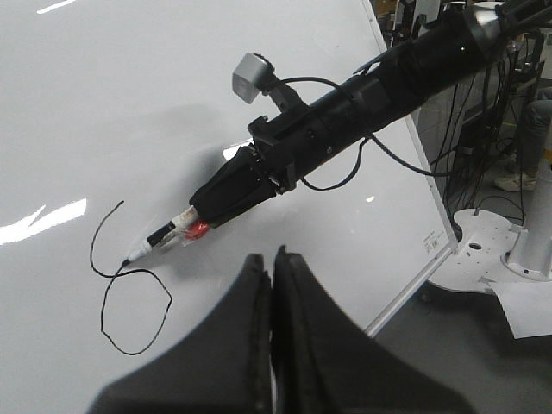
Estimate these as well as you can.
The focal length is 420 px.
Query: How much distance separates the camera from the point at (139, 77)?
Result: Around 43.5 cm.
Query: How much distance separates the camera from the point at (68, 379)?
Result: Around 34.4 cm.
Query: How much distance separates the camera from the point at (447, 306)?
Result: Around 189.4 cm.
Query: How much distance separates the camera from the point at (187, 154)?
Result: Around 45.6 cm.
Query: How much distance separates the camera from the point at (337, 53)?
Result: Around 66.9 cm.
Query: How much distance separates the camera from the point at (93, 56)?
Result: Around 40.6 cm.
